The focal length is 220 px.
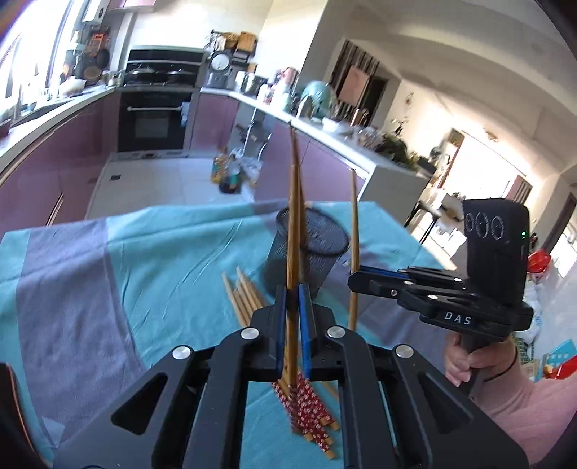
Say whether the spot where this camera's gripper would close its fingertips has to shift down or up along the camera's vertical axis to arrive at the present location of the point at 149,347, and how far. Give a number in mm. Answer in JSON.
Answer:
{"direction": "down", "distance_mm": 66}

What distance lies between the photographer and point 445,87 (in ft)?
8.633

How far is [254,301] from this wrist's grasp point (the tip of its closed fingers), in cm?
11.4

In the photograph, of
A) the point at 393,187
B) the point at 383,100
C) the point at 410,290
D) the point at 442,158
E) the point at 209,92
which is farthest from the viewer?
the point at 442,158

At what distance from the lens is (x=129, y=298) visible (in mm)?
173

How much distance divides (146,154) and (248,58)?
1.560 metres

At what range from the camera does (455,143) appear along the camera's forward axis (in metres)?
3.932

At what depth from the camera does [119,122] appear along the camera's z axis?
137.2 centimetres

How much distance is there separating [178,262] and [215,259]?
1.82 inches

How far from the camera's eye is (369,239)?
416mm

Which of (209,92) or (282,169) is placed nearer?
(282,169)

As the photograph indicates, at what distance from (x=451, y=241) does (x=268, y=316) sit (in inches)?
174.34

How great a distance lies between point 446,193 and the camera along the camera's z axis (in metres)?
3.685

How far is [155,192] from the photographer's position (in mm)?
1454

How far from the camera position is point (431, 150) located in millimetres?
4454

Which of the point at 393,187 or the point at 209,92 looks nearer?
the point at 393,187

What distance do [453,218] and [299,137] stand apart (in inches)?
162.95

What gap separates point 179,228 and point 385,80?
4.462 meters

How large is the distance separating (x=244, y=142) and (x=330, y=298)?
5.595ft

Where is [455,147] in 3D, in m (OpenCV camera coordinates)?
(3.978, -2.068, 3.958)

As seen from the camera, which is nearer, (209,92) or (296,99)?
(296,99)

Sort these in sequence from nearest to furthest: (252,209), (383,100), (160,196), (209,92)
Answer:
(252,209) → (160,196) → (209,92) → (383,100)

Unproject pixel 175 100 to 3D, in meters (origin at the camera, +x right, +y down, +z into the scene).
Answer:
(-1.053, -1.211, 1.562)

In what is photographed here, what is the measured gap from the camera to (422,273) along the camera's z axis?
0.175m

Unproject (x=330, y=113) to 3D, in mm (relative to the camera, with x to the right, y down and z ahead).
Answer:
(300, -905, 1490)

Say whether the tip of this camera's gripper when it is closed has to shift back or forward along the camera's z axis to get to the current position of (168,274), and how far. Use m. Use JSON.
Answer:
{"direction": "forward", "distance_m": 0.087}

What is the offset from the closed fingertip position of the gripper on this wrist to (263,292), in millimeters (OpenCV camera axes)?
(-31, 32, 115)
